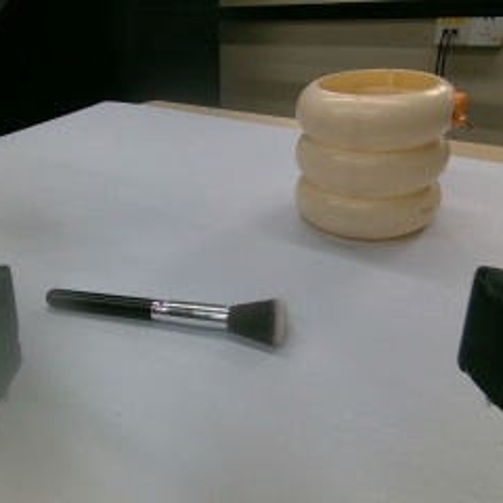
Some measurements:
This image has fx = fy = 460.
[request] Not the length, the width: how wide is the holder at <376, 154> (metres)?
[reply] 0.098m.
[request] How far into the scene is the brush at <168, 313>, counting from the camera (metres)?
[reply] 0.259m.
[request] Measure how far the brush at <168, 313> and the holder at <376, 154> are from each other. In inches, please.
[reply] 6.4in.
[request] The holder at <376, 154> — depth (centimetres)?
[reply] 28.3cm.
